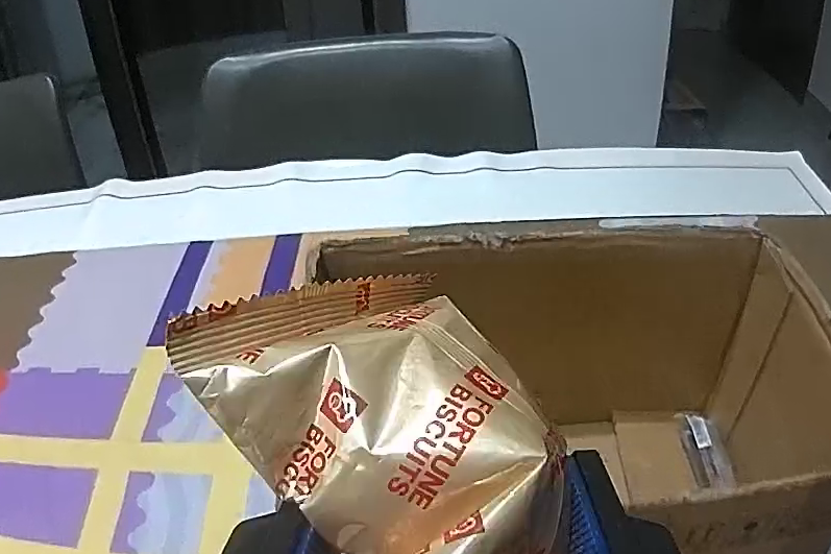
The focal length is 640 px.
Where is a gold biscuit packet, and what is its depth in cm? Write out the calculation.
Location: (396, 425)
Edges: (311, 521), (509, 368)
Size in the image = √((509 - 311)² + (521 - 368)²) = 250 px
Actual size ≈ 3.9 cm
Distance from the camera = focal length × actual size / size in the image = 640 × 3.9 / 250 = 10.0 cm
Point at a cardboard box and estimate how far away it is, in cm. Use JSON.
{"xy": [640, 326], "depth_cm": 33.6}
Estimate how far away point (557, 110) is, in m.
1.433
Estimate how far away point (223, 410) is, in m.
0.091
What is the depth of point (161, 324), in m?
0.483
